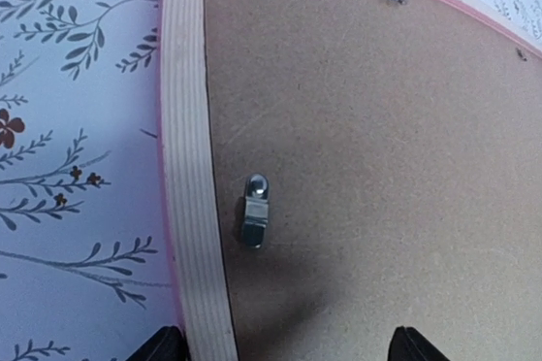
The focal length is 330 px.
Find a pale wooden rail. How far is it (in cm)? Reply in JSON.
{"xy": [188, 145], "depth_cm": 10.5}
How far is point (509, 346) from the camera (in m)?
0.181
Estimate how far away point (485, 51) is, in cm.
20.7
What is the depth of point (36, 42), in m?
0.089
